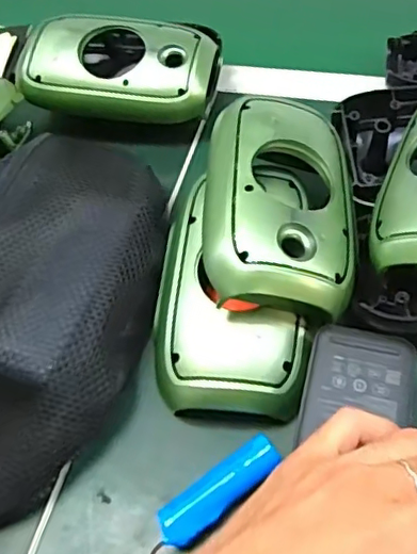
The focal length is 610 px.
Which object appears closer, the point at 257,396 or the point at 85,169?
the point at 257,396

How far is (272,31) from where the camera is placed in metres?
1.434

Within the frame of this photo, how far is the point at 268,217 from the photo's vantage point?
1.091ft

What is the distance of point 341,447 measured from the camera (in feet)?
0.910

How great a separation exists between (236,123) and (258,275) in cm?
10.9

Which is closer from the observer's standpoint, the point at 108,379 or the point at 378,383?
the point at 378,383

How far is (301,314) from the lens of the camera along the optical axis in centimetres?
35.6

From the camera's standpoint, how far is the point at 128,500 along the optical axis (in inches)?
13.75

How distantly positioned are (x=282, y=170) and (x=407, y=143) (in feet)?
0.274

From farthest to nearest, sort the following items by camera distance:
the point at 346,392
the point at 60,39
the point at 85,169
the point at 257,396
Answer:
the point at 60,39 > the point at 85,169 > the point at 257,396 > the point at 346,392

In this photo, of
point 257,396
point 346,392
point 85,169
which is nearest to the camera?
point 346,392

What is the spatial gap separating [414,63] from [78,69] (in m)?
0.293

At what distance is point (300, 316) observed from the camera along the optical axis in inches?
14.03

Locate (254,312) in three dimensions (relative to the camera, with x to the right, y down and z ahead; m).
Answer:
(0.027, 0.020, 0.358)

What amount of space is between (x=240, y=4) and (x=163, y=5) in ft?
0.623

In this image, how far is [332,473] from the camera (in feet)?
0.847

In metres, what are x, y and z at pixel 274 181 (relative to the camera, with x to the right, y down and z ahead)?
(0.043, -0.062, 0.388)

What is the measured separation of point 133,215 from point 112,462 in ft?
0.463

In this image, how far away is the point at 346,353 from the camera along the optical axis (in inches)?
12.77

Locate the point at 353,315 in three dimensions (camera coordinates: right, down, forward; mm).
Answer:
(89, 23, 376)

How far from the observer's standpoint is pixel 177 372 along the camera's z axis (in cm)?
35.3

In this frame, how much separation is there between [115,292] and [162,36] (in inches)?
9.06

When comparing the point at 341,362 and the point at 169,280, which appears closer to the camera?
the point at 341,362
